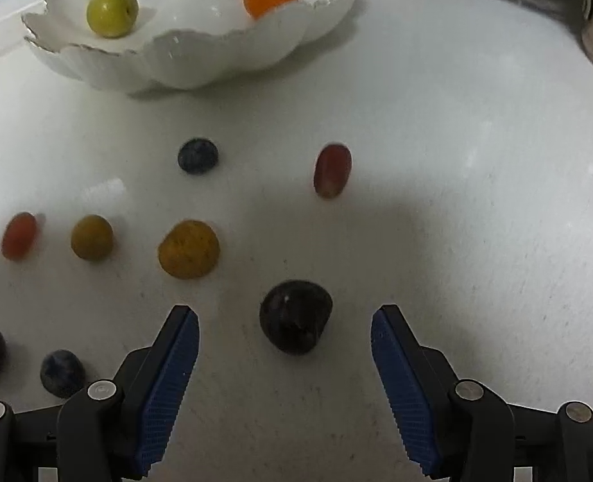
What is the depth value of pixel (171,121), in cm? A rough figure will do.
About 24 cm.

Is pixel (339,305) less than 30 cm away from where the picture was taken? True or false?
True.

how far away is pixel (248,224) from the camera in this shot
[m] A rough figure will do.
About 0.20 m.

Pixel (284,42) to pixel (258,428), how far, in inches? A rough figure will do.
About 8 in.

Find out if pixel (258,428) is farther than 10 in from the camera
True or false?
False.

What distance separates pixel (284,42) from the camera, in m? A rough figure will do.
About 0.21 m.

